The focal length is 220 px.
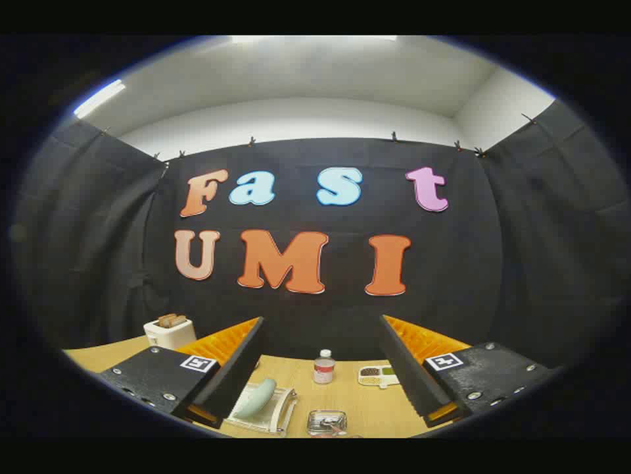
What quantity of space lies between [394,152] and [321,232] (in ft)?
1.75

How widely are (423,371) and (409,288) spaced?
76.7 cm

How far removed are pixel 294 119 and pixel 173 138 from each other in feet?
3.11

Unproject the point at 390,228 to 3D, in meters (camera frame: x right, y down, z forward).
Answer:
(0.291, -0.038, 0.798)

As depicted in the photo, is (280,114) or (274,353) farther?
(280,114)

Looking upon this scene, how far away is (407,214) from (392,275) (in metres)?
0.28

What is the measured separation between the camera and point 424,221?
2.584 feet

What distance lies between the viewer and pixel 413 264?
2.503 ft

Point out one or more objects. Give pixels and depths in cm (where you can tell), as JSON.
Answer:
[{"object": "bench", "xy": [363, 405], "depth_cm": 44.3}, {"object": "dish rack", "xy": [272, 411]}]

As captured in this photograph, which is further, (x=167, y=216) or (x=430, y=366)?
(x=167, y=216)

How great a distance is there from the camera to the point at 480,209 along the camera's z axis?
764 millimetres

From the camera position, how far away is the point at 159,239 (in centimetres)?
93.5

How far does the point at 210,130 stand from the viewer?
1.20 meters

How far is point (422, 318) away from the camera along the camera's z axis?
71.8 centimetres

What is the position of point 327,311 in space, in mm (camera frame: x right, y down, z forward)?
(46, 321, 771)

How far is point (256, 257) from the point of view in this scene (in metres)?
0.84

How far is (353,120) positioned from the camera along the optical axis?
120.4 centimetres

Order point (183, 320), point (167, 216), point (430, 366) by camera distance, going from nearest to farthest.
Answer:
point (430, 366) → point (183, 320) → point (167, 216)
